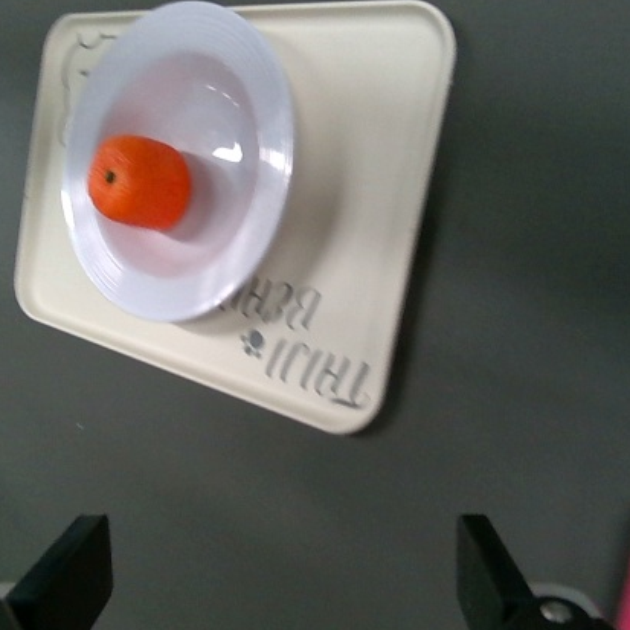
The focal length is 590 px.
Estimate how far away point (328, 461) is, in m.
0.394
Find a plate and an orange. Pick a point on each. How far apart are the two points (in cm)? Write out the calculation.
Plate: at (192, 80), depth ≈ 44.5 cm
Orange: at (139, 183), depth ≈ 40.9 cm
Difference in the image plane ≈ 9.2 cm
Depth difference = 44.5 − 40.9 = 3.6 cm
Straight-line distance = √(difference in the image plane² + depth difference²) = √(9.2² + 3.6²) = 9.9 cm
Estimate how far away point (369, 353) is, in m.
0.374
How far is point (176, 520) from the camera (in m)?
0.468
